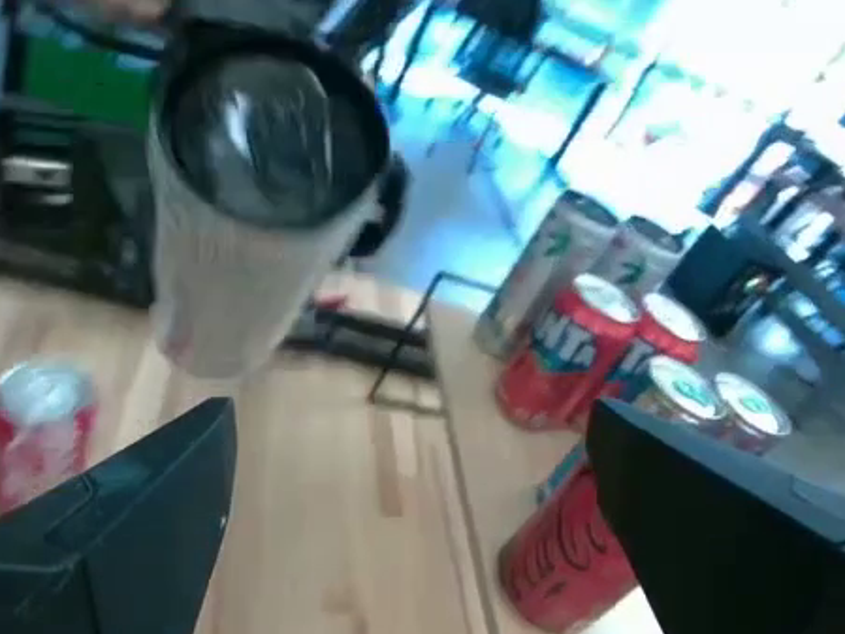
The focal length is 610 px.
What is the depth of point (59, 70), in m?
1.44
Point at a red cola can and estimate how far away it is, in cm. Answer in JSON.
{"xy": [556, 369], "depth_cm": 46.4}
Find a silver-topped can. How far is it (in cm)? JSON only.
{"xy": [569, 243], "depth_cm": 49.9}
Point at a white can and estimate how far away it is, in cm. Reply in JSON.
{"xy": [635, 264], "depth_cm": 51.0}
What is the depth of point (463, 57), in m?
3.89
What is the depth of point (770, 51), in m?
3.74
